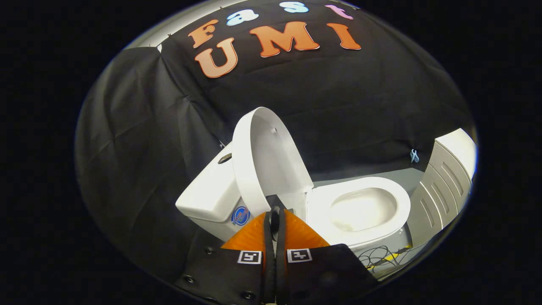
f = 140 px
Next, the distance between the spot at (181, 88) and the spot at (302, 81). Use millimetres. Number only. 908
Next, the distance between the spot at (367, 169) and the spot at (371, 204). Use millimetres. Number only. 690
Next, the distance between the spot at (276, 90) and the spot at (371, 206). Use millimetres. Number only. 926
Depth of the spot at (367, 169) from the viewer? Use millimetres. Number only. 1029
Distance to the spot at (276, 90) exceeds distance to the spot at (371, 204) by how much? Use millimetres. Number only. 341
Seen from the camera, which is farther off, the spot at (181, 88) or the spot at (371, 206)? spot at (181, 88)
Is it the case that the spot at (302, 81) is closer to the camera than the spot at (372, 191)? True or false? false
